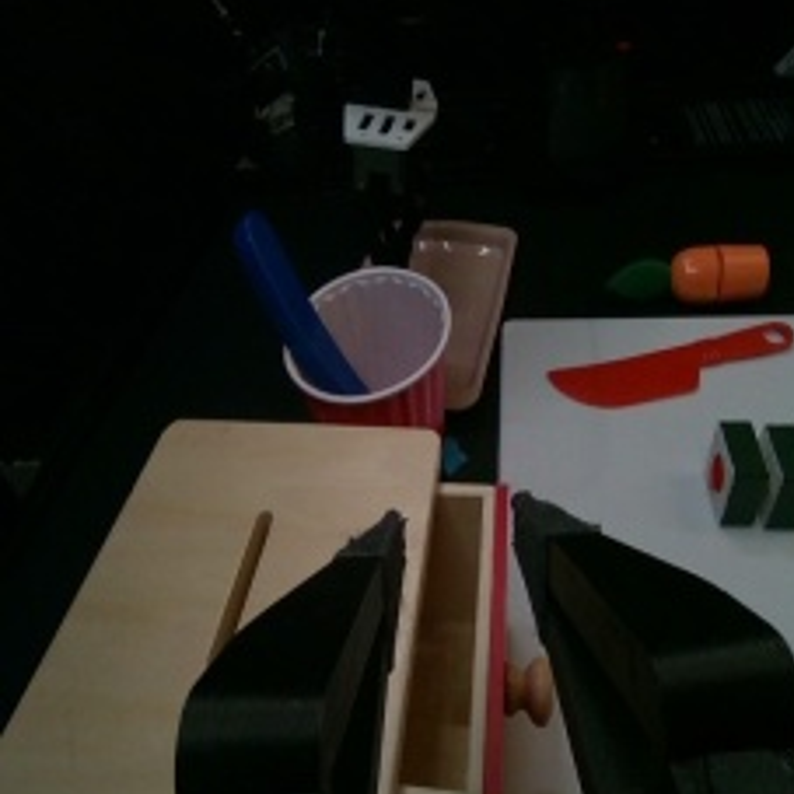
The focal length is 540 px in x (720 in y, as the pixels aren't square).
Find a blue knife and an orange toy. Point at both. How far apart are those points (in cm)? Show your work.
Blue knife: at (274, 285), depth ≈ 29.4 cm
Orange toy: at (718, 267), depth ≈ 44.1 cm
Gap across the image ≈ 32.1 cm
Depth gap = 44.1 - 29.4 = 14.7 cm
Total distance = sqrt(gap across the image^2 + depth gap^2) = sqrt(32.1^2 + 14.7^2) = 35.3 cm
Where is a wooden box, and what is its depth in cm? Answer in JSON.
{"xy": [211, 582], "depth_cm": 22.2}
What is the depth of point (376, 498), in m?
0.24
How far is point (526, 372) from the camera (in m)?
0.43
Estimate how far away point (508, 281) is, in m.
0.51
